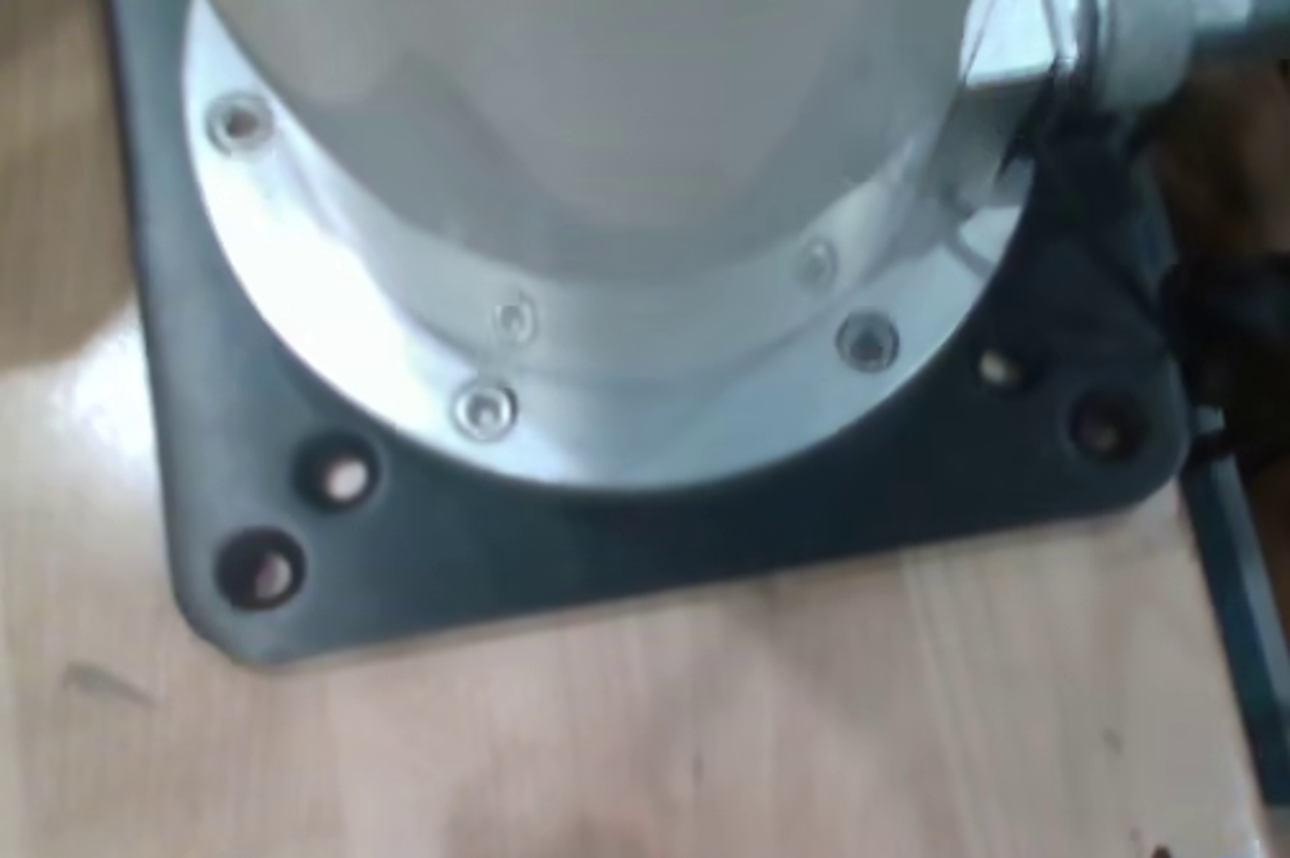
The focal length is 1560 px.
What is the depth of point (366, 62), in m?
0.122
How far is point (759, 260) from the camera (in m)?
0.155
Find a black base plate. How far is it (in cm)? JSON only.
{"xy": [281, 574], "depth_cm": 22.6}
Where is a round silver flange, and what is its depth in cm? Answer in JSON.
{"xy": [682, 412], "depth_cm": 19.7}
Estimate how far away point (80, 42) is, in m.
0.243
